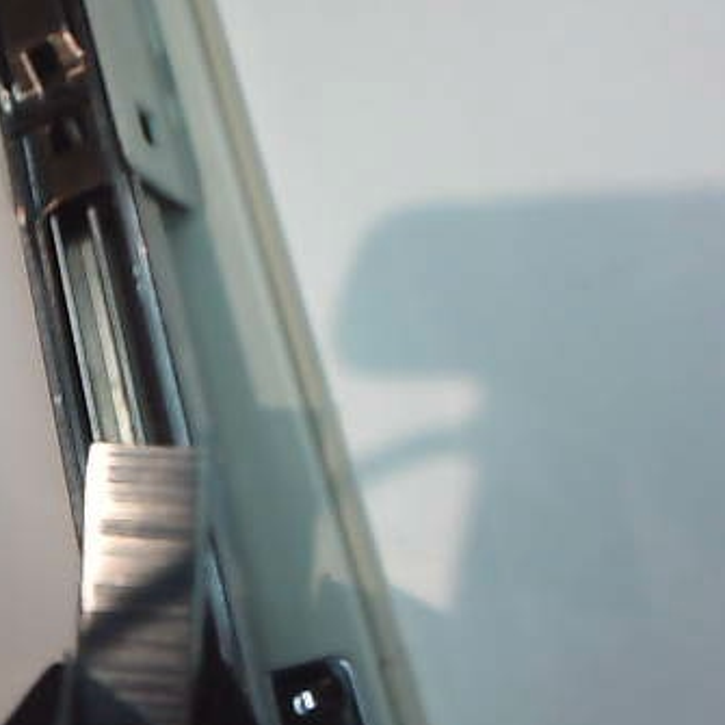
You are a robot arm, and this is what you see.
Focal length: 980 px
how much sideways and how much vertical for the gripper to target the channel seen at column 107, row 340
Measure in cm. 0.8 centimeters to the left, 1.1 centimeters up
